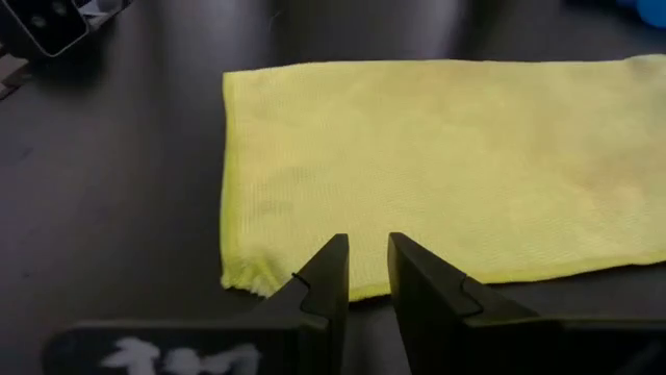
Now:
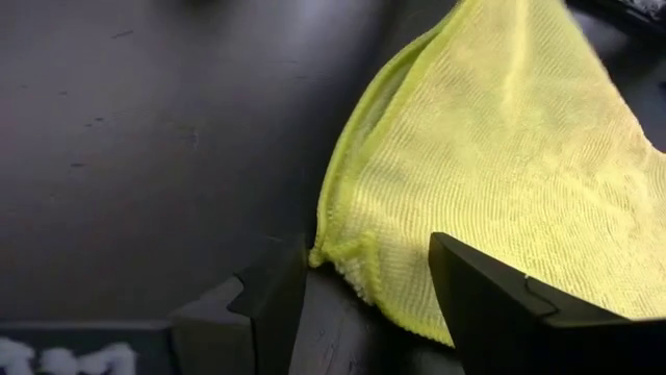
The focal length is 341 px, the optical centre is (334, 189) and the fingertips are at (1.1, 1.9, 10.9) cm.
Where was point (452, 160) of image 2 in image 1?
[319, 174]
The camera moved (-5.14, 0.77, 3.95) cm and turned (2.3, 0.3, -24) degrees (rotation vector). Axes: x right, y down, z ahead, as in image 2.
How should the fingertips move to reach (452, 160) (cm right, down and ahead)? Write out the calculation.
In image 1: (319, 174)
Lens distortion: small
With the camera's turn undone = (319, 174) rotated by (-2.3, -0.3, 24) degrees = (322, 182)
Disparity in x = 322 − 452 = -130 px
Pixels from centre = 322 − 334 = -12 px
Depth = (focal length × move right − pixels from centre × move ahead) / disparity = (341 × (-5.14) − (-12) × 3.95) / (-130) = (-1752.74 − (-47.4)) / (-130) = -1705.34 / (-130) = 13.1 cm
Right of the camera = (x − centre x) × depth / focal length = (452 − 334) × 13.1 / 341 = 4.5 cm
Down from the camera = (y − centre y) × depth / focal length = (160 − 189) × 13.1 / 341 = -1.1 cm
From the fingertips = (right, down, depth) − fingertips = (4.5, -1.1, 13.1) − (1.1, 1.9, 10.9) = (3.4, -3.0, 2.2) cm
Would the fingertips close on that exact spot? no
